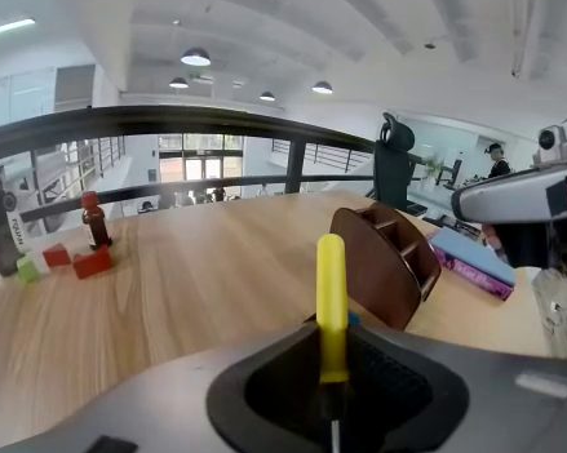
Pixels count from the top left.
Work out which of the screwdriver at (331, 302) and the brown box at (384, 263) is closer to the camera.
The nearer one is the screwdriver.
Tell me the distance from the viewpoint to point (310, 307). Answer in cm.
The camera is 25.0 cm from point (310, 307).
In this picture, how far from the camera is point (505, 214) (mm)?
73 mm, roughly.
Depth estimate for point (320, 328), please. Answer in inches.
It's about 3.8 in away.
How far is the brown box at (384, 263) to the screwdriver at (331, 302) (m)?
My estimate is 0.148 m.
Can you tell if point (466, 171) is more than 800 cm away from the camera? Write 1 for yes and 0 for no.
0
